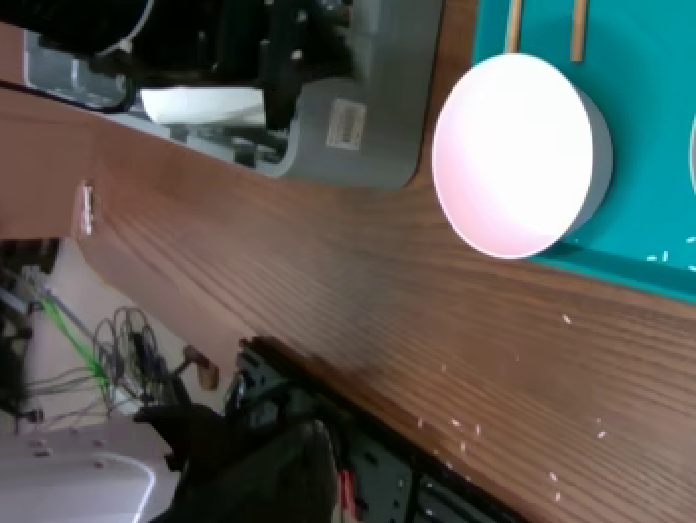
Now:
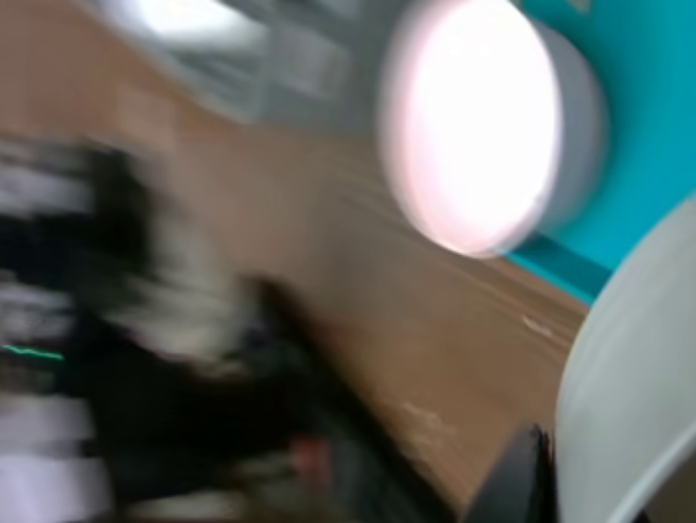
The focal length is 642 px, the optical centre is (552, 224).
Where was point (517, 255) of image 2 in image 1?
[548, 258]
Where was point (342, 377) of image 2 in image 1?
[366, 416]
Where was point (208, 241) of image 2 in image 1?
[183, 323]
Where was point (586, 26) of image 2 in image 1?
[586, 77]
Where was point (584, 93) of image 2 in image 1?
[600, 125]
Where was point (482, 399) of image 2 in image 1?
[523, 394]
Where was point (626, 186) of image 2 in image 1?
[638, 191]
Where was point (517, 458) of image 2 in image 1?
on the gripper
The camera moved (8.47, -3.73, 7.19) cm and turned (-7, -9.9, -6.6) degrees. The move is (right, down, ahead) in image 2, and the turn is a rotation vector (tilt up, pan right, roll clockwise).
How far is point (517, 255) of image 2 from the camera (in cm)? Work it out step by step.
Match in image 1: (548, 258)
Lens distortion: small
With the camera's turn undone = (548, 258) rotated by (7, 9.9, 6.6) degrees = (660, 185)
Disparity in x = 660 - 517 = 143 px
Pixels from centre = 660 - 552 = 108 px
Depth = (focal length * move right - pixels from centre * move ahead) / disparity = (642 * 8.47 - 108 * 7.19) / 143 = (5437.74 - 776.52) / 143 = 4661.22 / 143 = 32.6 cm
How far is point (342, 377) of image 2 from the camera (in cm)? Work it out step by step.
Match in image 1: (366, 416)
Lens distortion: small
With the camera's turn undone = (366, 416) rotated by (7, 9.9, 6.6) degrees = (470, 313)
Disparity in x = 470 - 342 = 128 px
Pixels from centre = 470 - 552 = -82 px
Depth = (focal length * move right - pixels from centre * move ahead) / disparity = (642 * 8.47 - (-82) * 7.19) / 128 = (5437.74 - (-589.58)) / 128 = 6027.32 / 128 = 47.1 cm
